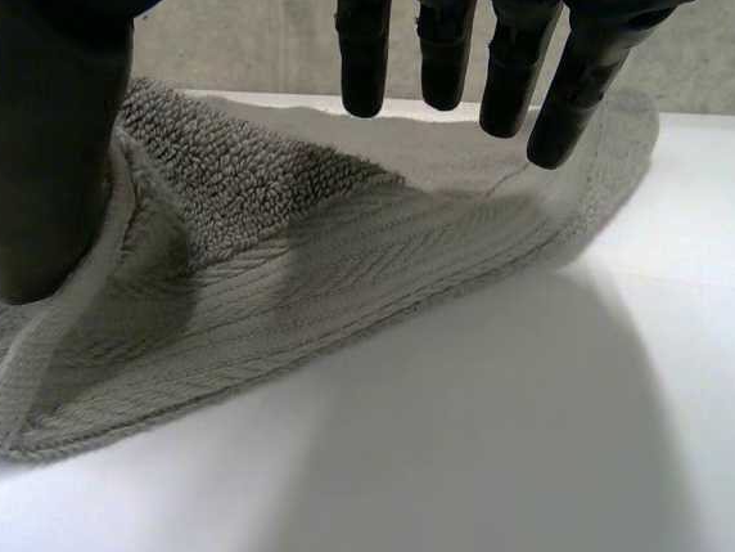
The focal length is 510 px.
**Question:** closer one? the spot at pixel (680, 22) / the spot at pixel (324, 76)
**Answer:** the spot at pixel (680, 22)

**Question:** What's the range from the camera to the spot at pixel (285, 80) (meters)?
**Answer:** 0.724 metres

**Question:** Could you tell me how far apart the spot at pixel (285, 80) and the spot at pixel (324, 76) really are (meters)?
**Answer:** 0.058 metres

